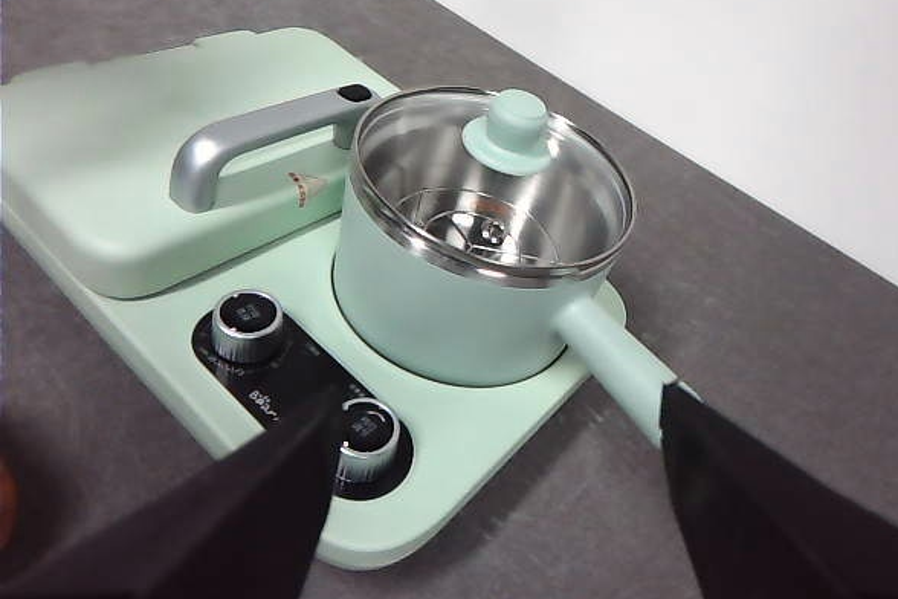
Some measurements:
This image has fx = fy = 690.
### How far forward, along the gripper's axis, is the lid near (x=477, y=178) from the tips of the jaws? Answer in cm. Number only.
25.6

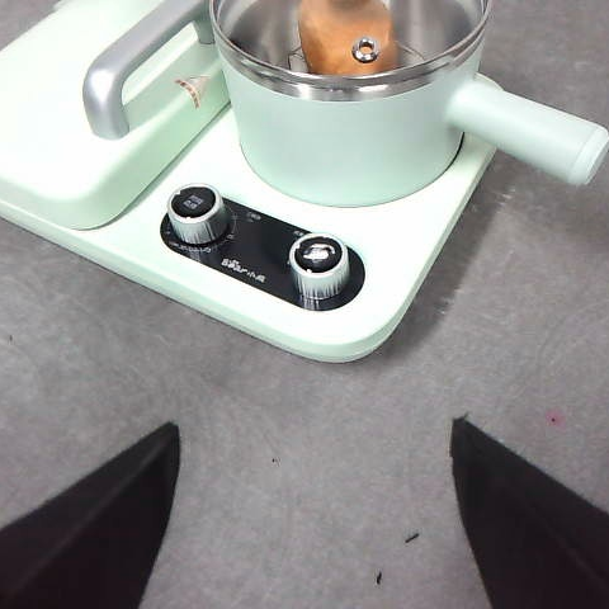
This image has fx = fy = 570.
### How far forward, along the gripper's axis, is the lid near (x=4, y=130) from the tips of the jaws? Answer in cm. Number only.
28.1

